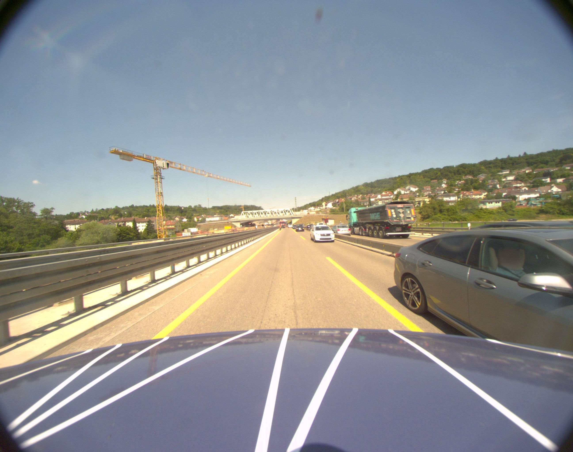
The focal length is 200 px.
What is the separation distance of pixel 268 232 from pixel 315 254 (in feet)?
91.3

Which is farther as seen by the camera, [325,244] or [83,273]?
[325,244]

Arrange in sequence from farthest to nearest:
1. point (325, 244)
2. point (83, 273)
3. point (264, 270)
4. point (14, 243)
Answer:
point (14, 243) > point (325, 244) > point (264, 270) > point (83, 273)

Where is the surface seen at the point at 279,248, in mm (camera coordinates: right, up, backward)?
(-610, -1479, -14641)

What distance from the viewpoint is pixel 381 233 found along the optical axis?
18.7m

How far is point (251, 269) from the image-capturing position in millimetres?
7956

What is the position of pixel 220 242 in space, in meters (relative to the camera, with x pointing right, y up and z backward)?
(-3.65, -0.74, -10.87)

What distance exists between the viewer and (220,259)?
1022cm

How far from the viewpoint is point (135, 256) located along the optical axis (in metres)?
4.83

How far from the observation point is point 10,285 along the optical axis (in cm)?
262

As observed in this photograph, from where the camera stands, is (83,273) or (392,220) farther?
(392,220)

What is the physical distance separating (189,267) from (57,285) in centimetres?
482

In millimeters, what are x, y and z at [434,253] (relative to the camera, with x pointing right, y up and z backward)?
(2235, -381, -3070)

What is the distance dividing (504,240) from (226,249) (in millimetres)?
11955

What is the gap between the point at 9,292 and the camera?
268 centimetres

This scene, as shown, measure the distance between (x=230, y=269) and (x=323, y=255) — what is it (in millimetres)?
4913

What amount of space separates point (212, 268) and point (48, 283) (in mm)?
5153

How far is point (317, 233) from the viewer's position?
18.2 metres

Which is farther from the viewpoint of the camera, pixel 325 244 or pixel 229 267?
pixel 325 244

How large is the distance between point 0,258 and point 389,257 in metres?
49.2

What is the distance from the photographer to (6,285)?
8.51 ft

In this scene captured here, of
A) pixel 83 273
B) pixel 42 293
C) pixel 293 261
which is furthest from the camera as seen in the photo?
pixel 293 261

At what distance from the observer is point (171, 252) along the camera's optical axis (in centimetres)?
623
